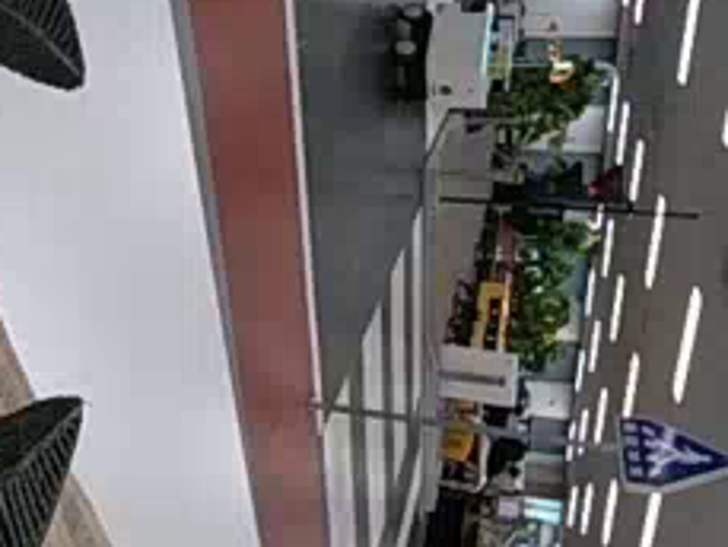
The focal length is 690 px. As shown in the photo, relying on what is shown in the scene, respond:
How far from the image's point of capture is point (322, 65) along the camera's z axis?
3434 mm

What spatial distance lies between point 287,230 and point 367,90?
1.61 meters

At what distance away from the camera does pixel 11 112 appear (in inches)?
12.52

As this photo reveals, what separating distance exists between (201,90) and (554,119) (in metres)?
7.31

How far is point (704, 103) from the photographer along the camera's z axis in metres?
6.97

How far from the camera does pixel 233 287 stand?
8.655 ft

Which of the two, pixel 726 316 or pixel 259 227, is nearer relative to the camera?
pixel 259 227

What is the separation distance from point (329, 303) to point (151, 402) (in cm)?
349.6

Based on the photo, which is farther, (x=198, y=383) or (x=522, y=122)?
(x=522, y=122)

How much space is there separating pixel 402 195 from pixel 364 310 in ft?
4.50

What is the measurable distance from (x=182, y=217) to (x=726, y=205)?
6461 millimetres

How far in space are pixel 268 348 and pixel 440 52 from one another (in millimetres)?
2821

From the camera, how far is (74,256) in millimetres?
375

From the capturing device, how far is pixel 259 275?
113.02 inches

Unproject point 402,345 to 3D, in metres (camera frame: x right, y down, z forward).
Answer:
(0.333, 0.633, 6.195)

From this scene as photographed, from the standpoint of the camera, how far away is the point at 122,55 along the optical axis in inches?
15.53

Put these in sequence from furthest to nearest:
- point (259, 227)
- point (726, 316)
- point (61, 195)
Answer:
point (726, 316)
point (259, 227)
point (61, 195)

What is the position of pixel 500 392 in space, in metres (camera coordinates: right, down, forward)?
(1.481, 1.293, 7.608)

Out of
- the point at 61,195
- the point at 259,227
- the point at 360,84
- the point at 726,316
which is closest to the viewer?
the point at 61,195

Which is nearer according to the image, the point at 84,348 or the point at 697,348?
the point at 84,348

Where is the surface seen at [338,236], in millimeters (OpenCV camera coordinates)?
(-152, -216, 4020)

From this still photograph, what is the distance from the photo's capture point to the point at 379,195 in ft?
16.26

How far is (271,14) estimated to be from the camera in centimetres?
271.9
